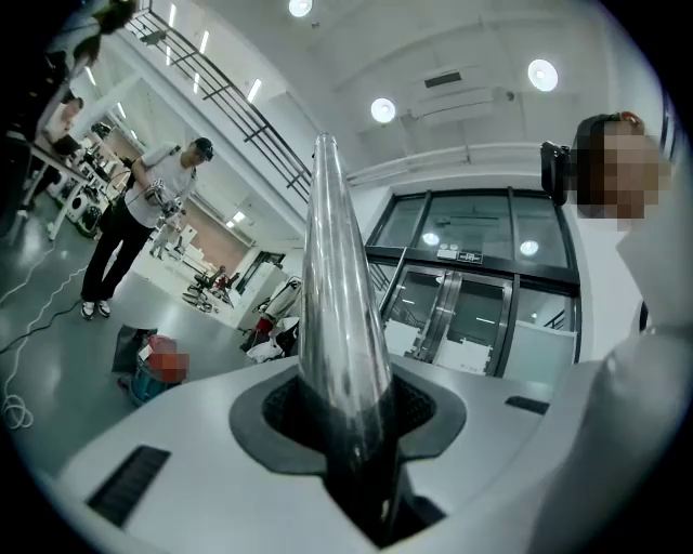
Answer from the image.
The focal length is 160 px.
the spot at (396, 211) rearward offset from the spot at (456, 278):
6 ft
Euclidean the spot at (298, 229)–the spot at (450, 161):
12 ft
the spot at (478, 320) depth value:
5 ft
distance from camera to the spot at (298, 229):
11 ft
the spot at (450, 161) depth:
9 ft
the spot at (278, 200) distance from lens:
10 ft
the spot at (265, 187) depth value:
9 ft
